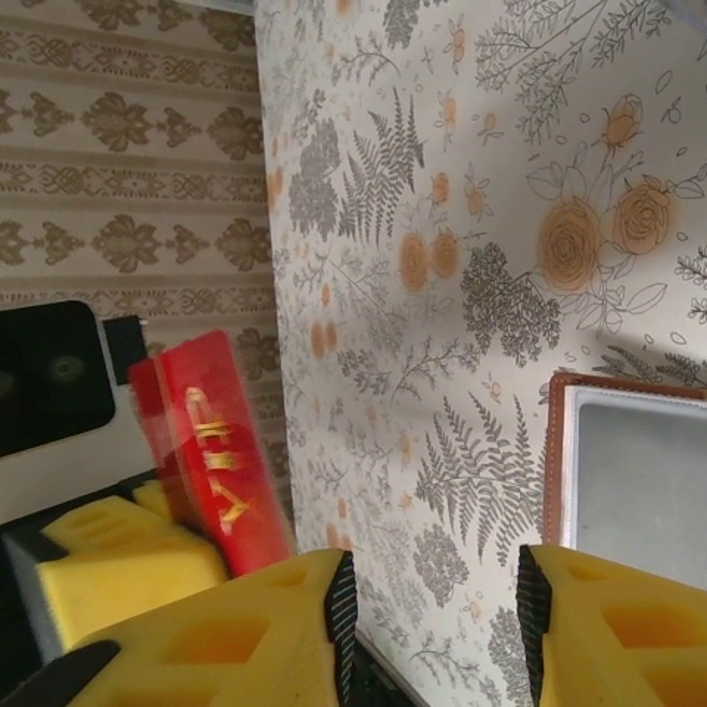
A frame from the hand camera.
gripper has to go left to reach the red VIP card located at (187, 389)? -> Yes
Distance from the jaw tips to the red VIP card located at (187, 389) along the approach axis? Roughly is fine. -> 2cm
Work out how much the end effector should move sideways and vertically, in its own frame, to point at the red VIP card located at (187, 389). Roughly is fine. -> Left: 4cm, up: 2cm
